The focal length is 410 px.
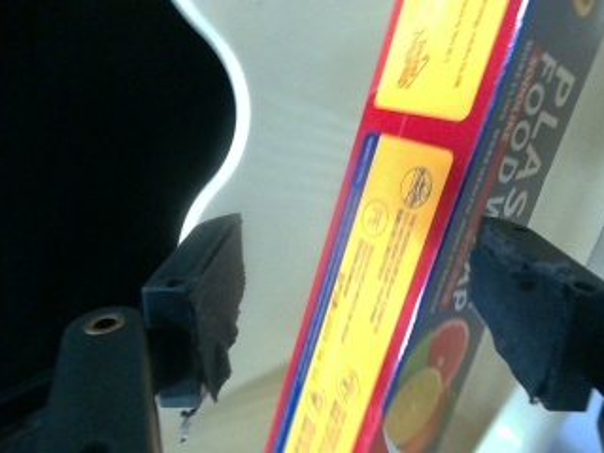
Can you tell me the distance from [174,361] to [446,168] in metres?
0.092

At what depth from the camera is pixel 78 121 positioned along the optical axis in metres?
0.185

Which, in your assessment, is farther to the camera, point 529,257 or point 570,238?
point 570,238

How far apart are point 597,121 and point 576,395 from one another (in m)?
0.172

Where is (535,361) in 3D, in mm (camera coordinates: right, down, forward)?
(45, 26, 78)

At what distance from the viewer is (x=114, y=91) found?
18.4 centimetres

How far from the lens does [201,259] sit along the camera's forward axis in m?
0.083

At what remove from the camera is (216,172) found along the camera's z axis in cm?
21.6

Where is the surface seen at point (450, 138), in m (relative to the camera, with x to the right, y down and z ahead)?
(0.045, -0.026, 0.122)

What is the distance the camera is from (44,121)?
0.592 feet

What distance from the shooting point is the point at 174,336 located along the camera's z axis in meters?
0.075

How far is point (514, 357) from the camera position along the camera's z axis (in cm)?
8.5

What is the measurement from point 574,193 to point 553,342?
16.4 centimetres

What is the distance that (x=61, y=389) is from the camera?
0.193 ft

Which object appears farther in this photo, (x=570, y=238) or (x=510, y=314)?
(x=570, y=238)

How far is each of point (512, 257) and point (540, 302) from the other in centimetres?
1.2

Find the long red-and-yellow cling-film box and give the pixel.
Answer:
(378, 246)
